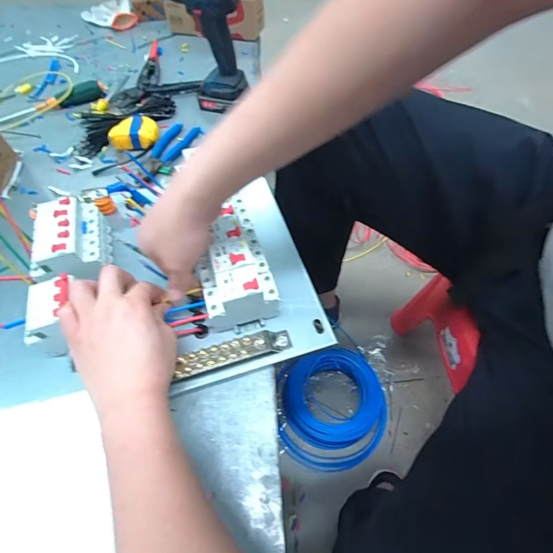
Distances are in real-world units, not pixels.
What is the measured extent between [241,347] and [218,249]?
0.368 ft

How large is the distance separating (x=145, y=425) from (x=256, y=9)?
963 millimetres

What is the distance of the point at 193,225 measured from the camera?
0.318 meters

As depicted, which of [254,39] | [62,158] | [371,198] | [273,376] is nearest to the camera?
[273,376]

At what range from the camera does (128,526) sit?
228 mm

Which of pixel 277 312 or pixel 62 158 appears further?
pixel 62 158

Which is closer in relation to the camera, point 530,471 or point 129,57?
point 530,471

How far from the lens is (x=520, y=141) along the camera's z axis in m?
0.445

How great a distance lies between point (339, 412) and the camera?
0.790m

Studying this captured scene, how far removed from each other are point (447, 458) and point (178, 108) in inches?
28.56

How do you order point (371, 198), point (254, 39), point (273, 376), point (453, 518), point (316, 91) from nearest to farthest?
point (316, 91), point (453, 518), point (273, 376), point (371, 198), point (254, 39)

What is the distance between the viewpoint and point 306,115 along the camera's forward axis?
0.905ft

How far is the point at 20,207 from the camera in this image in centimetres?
56.1

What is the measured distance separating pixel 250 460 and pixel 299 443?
457mm

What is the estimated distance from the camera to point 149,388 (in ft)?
0.984

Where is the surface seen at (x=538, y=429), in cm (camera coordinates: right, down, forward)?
(24.8, 14.5, 33.2)

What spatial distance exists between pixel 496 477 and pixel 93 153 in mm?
733

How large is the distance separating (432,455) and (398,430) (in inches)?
18.65

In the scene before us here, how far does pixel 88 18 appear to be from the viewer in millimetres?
988

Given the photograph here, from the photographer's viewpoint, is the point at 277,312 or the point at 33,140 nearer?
the point at 277,312

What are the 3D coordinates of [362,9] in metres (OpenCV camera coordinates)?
(0.057, -0.177, 0.232)

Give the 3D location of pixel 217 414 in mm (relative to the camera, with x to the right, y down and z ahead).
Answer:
(-63, 149, 377)

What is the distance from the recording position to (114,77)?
32.01 inches
